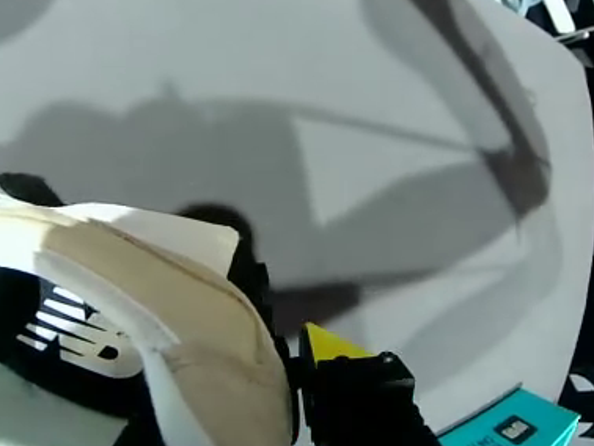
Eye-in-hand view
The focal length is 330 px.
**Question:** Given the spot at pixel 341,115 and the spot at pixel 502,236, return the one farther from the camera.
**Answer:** The spot at pixel 502,236

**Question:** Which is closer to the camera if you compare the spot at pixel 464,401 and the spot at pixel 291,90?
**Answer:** The spot at pixel 291,90

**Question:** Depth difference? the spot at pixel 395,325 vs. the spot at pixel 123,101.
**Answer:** Around 0.099 m

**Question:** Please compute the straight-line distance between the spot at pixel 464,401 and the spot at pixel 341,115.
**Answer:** Around 0.406 m

